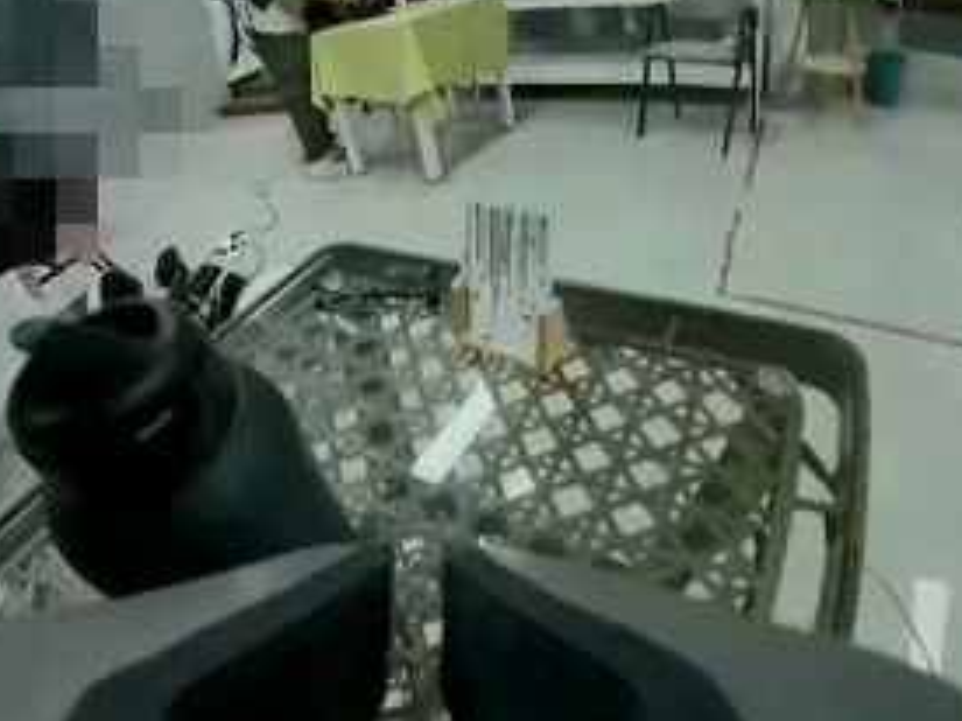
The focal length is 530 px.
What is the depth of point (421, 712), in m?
0.251
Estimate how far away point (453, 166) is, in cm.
254.2
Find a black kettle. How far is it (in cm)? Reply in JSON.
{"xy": [173, 456], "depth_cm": 19.3}
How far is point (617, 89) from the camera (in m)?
3.030
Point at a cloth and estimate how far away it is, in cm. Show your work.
Pixel: (421, 47)
Endpoints: (398, 12), (425, 96)
Apparent size = sqrt((425 - 398)^2 + (96 - 12)^2) = 88 px
True size ≈ 35.8 cm
Distance from the camera = focal length * true size / apparent size = 530 * 35.8 / 88 = 215.6 cm
